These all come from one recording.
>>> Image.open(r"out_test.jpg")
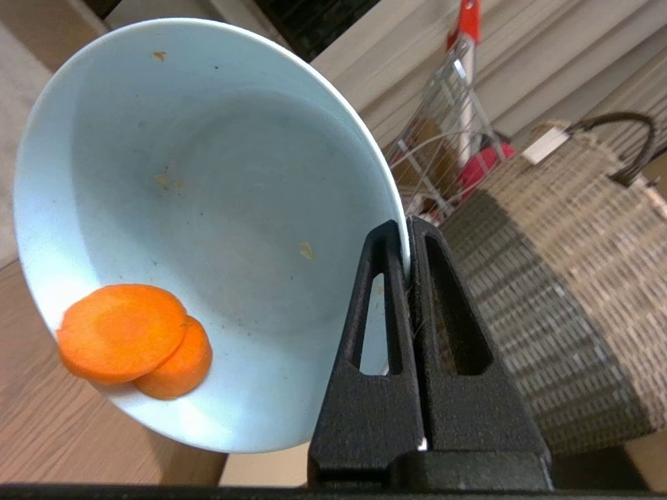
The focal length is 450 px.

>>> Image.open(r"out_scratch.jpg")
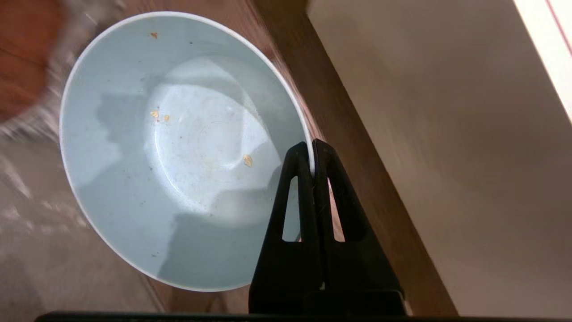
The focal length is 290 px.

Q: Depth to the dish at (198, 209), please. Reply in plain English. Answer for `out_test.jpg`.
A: It's about 10.7 inches away.
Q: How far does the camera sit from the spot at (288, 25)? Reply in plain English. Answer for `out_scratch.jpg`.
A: Estimated at 23.6 inches.
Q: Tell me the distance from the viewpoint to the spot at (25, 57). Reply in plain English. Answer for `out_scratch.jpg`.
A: 16.1 inches.
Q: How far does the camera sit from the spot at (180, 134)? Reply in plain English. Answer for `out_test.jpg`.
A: The camera is 9.8 inches from the spot at (180, 134).
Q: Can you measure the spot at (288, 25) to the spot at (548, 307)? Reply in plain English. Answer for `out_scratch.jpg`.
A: Somewhere around 23.3 inches.
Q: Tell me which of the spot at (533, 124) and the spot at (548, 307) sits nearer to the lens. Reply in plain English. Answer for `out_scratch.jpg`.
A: The spot at (533, 124) is nearer the lens.
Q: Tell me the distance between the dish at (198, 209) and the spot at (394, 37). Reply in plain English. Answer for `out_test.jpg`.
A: Somewhere around 55.1 inches.
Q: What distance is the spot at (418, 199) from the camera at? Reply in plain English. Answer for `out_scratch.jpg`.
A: It's 16.9 inches away.
